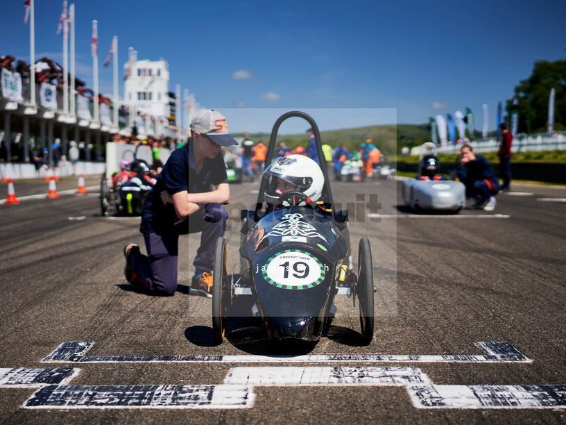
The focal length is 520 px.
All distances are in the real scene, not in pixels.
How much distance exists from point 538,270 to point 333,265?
11.2ft

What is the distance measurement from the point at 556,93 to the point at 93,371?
77.3 metres

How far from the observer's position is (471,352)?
3.18 metres

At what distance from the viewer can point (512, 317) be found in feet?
12.8

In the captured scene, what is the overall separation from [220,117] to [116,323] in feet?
5.94

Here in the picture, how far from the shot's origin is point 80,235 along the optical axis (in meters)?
8.14

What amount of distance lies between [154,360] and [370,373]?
1.27 m

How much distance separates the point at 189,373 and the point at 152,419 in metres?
0.51

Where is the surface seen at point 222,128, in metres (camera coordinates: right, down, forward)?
(-0.50, -0.70, 4.31)

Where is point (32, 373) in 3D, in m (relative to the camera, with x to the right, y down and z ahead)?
(-1.38, 0.89, 2.89)

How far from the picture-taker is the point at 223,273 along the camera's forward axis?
11.3 feet

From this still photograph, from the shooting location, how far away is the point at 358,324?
380 centimetres

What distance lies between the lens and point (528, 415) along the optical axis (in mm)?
2360

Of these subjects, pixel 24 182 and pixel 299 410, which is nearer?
pixel 299 410

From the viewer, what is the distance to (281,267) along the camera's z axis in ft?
10.4

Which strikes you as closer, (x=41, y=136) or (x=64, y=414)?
(x=64, y=414)

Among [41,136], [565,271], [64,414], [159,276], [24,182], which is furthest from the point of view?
[41,136]

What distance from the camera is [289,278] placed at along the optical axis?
3.10 m

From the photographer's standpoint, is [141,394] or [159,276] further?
[159,276]

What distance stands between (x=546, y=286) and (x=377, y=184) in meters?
18.6

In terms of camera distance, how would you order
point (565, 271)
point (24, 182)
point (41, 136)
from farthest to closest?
point (41, 136)
point (24, 182)
point (565, 271)

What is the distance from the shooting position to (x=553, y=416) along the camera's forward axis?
234cm

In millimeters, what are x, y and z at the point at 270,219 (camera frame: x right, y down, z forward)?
(-94, 49, 3821)
